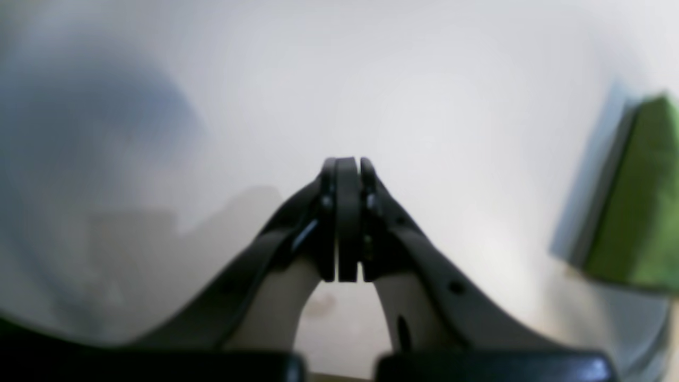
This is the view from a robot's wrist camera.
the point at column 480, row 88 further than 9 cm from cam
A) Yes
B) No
A)
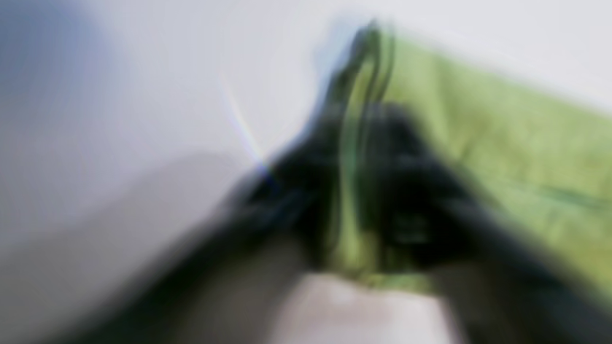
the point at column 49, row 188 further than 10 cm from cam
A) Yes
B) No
A)
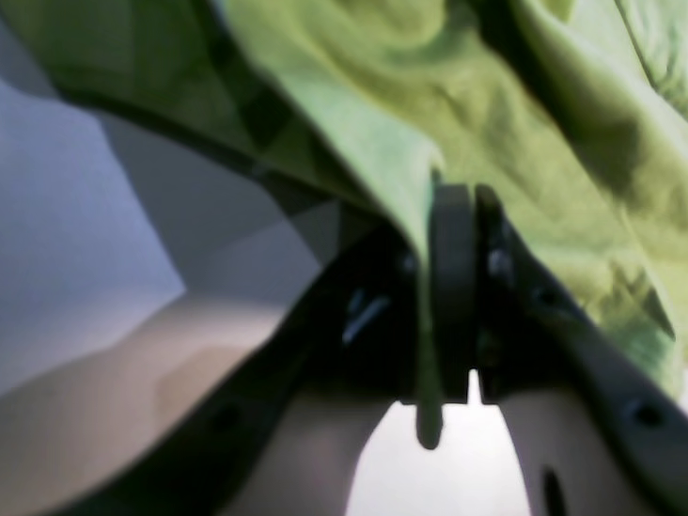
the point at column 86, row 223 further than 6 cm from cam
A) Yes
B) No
A)
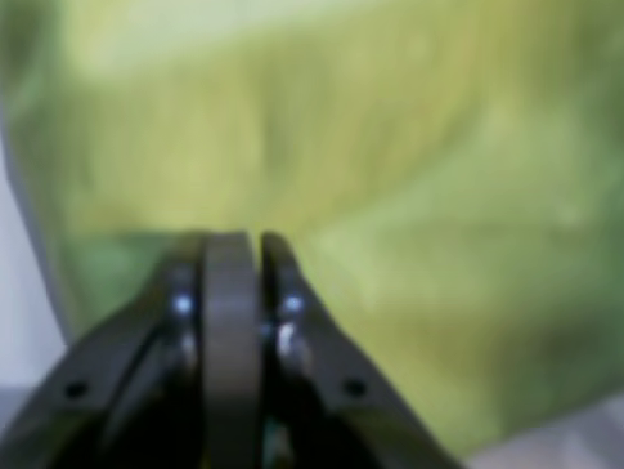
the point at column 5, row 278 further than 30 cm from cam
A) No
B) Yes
A)
